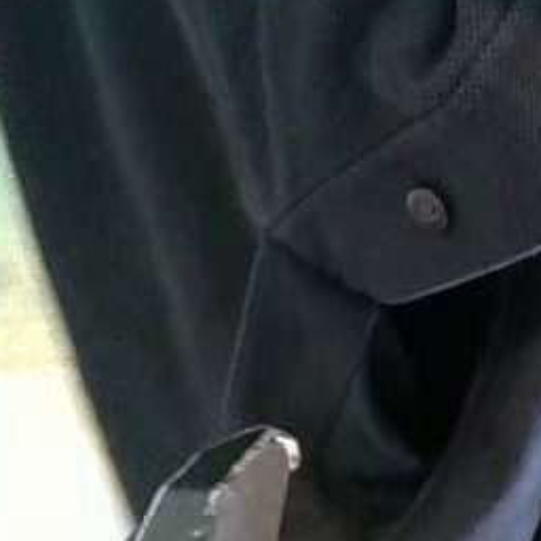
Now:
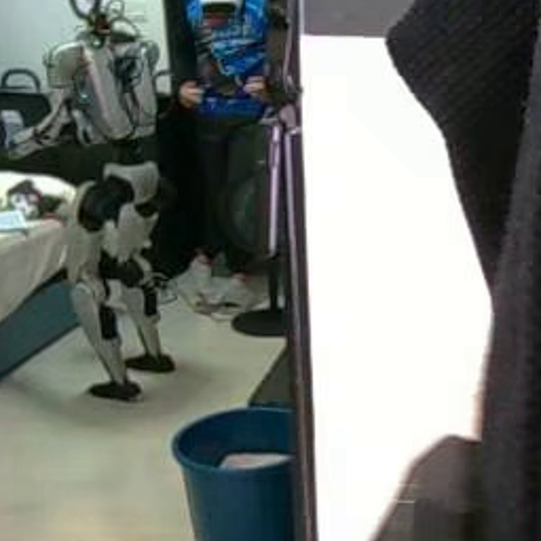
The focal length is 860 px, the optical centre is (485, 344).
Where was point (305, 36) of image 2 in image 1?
out of view
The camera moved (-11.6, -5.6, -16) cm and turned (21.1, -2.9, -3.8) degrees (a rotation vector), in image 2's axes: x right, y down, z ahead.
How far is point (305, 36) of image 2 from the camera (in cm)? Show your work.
Same point in image 1: out of view, so can't triangulate
Estimated depth ≈ 94.6 cm
